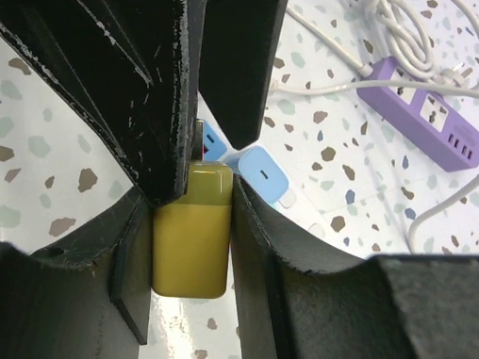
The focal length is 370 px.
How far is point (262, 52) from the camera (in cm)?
15.6
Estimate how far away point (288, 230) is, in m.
0.09
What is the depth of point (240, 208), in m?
0.11
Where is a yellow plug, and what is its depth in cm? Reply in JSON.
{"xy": [190, 232], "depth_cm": 11.9}
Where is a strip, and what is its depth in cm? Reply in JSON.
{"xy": [434, 119], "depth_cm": 40.6}
